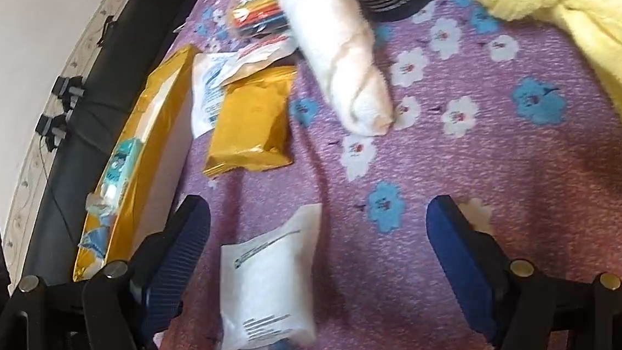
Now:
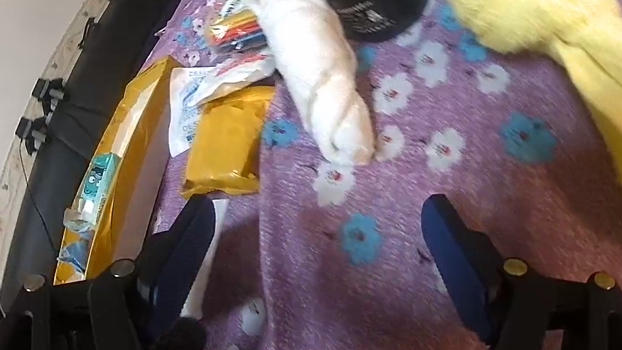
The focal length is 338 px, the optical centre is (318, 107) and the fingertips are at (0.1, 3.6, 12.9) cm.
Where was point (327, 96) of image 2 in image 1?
[346, 68]
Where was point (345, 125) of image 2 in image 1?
[364, 95]
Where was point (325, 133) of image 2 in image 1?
[344, 104]
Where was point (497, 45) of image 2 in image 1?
[505, 13]
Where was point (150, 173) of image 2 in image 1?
[173, 155]
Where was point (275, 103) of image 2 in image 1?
[297, 83]
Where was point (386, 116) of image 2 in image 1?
[404, 89]
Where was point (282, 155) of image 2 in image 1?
[308, 134]
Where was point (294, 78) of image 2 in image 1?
[315, 52]
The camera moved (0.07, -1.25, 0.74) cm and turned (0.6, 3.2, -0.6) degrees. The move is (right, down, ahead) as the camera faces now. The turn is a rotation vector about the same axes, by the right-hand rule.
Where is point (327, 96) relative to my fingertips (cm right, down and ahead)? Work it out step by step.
In image 1: (346, 68)
Lens distortion: small
Corrected for the turn = (346, 68) rotated by (-0.6, -3.2, 0.6) degrees = (327, 72)
Disparity in y = 72 - 96 = -24 px
Pixels from centre = 72 - 107 = -35 px
Depth = (focal length * move down - pixels from centre * move ahead) / disparity = (338 * (-1.25) - (-35) * 0.74) / (-24) = (-422.5 - (-25.9)) / (-24) = -396.6 / (-24) = 16.5 cm
Right of the camera = (x - centre x) * depth / focal length = (327 - 318) * 16.5 / 338 = 0.4 cm
Down from the camera = (y - centre y) * depth / focal length = (96 - 107) * 16.5 / 338 = -0.5 cm
Offset = (right, down, depth) - fingertips = (0.4, -0.5, 16.5) - (0.1, 3.6, 12.9) = (0.3, -4.1, 3.6) cm
Is that point where the fingertips would close? no
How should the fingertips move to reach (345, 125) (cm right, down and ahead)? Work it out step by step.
In image 1: (364, 95)
Lens distortion: small
Corrected for the turn = (364, 95) rotated by (-0.6, -3.2, 0.6) degrees = (345, 99)
Disparity in y = 99 - 125 = -26 px
Pixels from centre = 99 - 107 = -8 px
Depth = (focal length * move down - pixels from centre * move ahead) / disparity = (338 * (-1.25) - (-8) * 0.74) / (-26) = (-422.5 - (-5.92)) / (-26) = -416.58 / (-26) = 16.0 cm
Right of the camera = (x - centre x) * depth / focal length = (345 - 318) * 16.0 / 338 = 1.3 cm
Down from the camera = (y - centre y) * depth / focal length = (125 - 107) * 16.0 / 338 = 0.9 cm
Offset = (right, down, depth) - fingertips = (1.3, 0.9, 16.0) - (0.1, 3.6, 12.9) = (1.2, -2.7, 3.1) cm
Is that point where the fingertips would close? no
